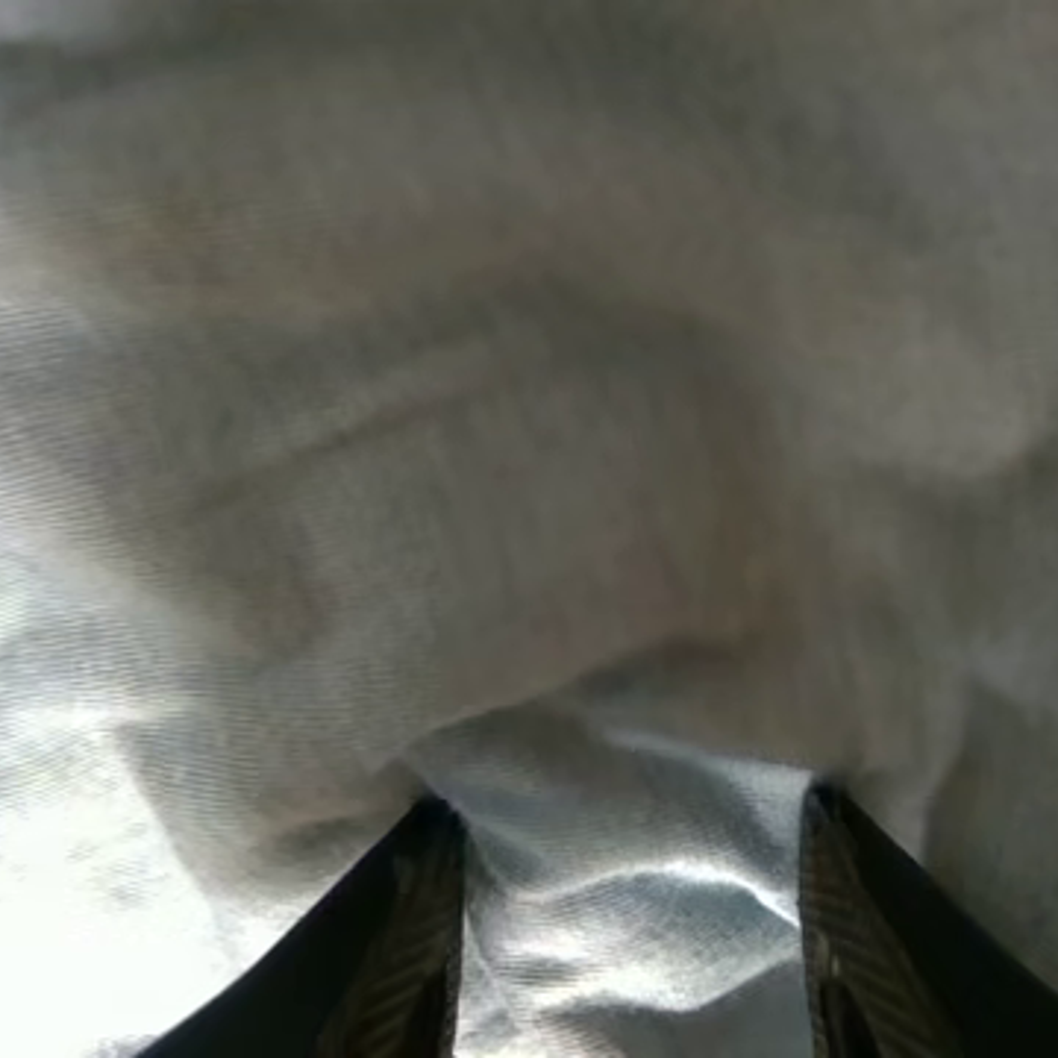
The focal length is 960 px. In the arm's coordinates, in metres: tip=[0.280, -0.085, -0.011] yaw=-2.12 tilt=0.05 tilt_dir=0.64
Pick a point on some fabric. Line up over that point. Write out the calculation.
Fabric: at (574, 383)
Where the gripper would land: (624, 875)
Error right in the picture ≈ -0.004 m
Error up in the picture ≈ 0.050 m
Picture right, in the arm's axes = (cos(yaw), sin(yaw)) = (cos(-2.12), sin(-2.12)) = (-0.522, -0.853)
Picture up, in the arm's axes = (-sin(yaw), cos(yaw)) = (0.853, -0.522)
Move = error right · picture right + error up · picture up = -0.004 · (-0.522, -0.853) + 0.050 · (0.853, -0.522) = (0.045, -0.023) m
New position = tip + move = (0.280, -0.085) + (0.045, -0.023) = (0.325, -0.108) m
Length of the move = √(0.045² + (-0.023)²) = 0.051 m
Lined up already (within 0.02 m)? 0.051 ≥ 0.02, so no
